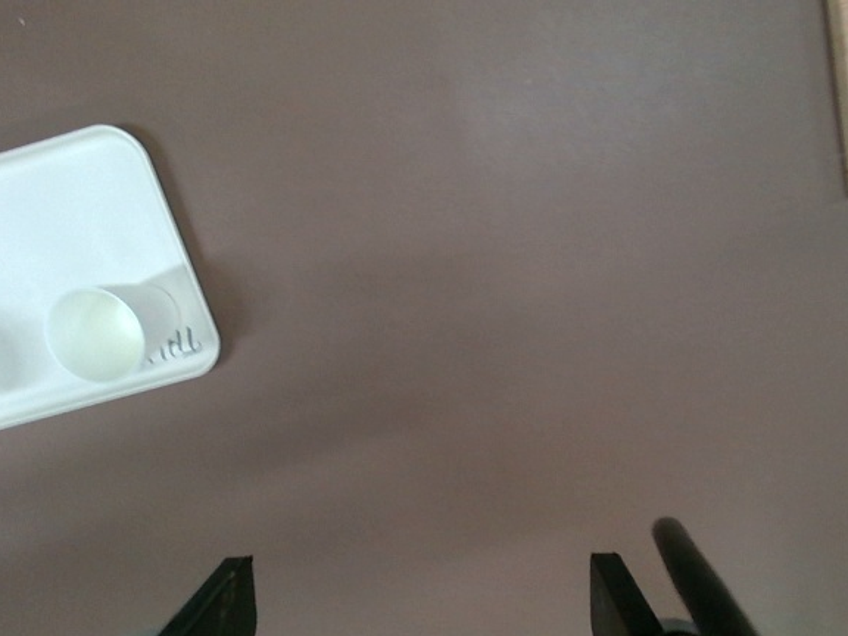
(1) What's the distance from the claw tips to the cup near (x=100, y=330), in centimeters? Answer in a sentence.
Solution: Right now, the cup near (x=100, y=330) is 44 cm from the gripper tips.
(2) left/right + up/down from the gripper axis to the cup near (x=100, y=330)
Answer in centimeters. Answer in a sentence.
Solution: The in-plane displacement from the gripper axis to the cup near (x=100, y=330) amounts to 29 cm to the left and 4 cm up.
